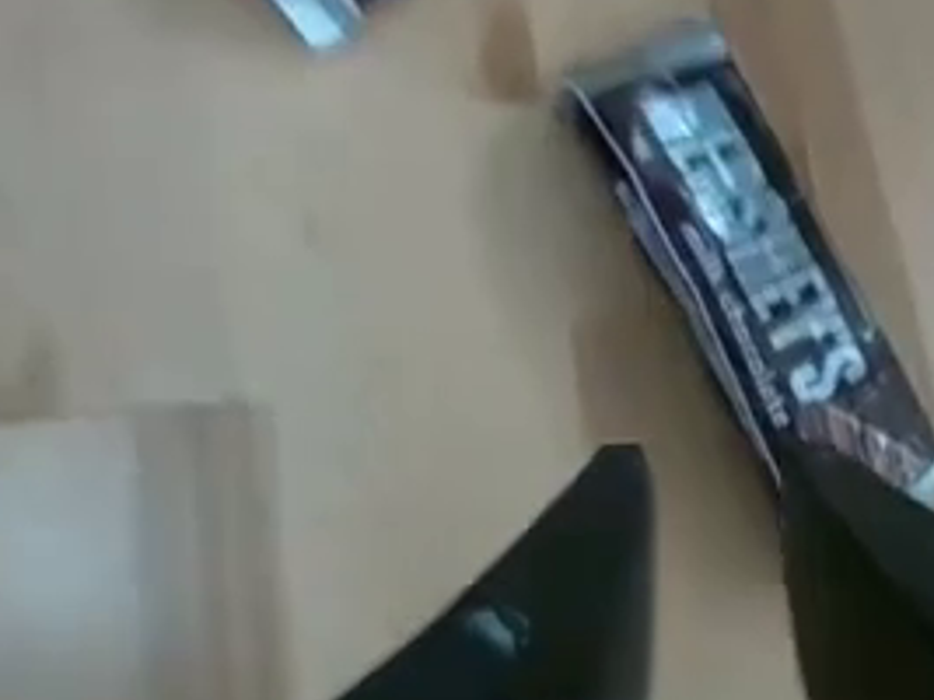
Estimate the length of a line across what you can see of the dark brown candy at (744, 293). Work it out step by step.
True size ≈ 2.5 cm
Opposite edges: (691, 323), (829, 246)
Size in the image = √((829 - 691)² + (323 - 246)²) = 158 px
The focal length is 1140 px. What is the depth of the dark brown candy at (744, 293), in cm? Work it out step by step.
Depth = focal length × true size / size in the image = 1140 × 2.5 / 158 = 18.0 cm
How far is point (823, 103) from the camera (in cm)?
19.3
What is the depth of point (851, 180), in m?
0.19
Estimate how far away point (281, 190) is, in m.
0.17
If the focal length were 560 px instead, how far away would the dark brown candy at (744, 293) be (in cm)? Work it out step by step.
Depth = focal length × true size / size in the image = 560 × 2.5 / 158 = 8.9 cm
